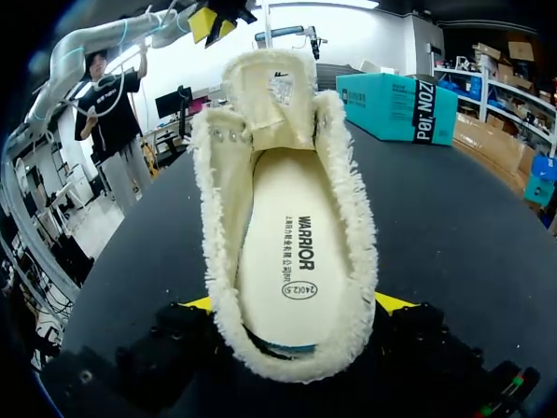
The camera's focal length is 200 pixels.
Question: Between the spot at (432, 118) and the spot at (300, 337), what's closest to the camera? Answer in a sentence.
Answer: It's the spot at (300, 337).

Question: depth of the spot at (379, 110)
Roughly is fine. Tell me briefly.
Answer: Around 32 centimeters.

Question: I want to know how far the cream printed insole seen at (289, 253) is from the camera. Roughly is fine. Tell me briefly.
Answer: Approximately 10 centimeters.

